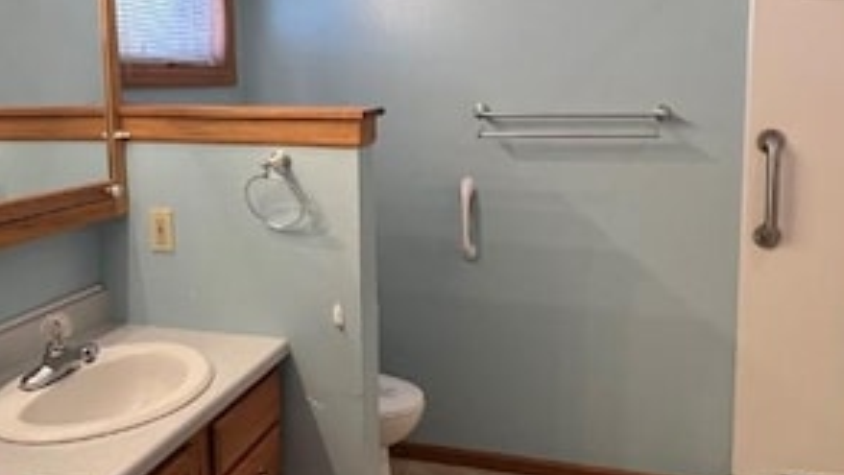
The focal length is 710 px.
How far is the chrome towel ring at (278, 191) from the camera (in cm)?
182.4
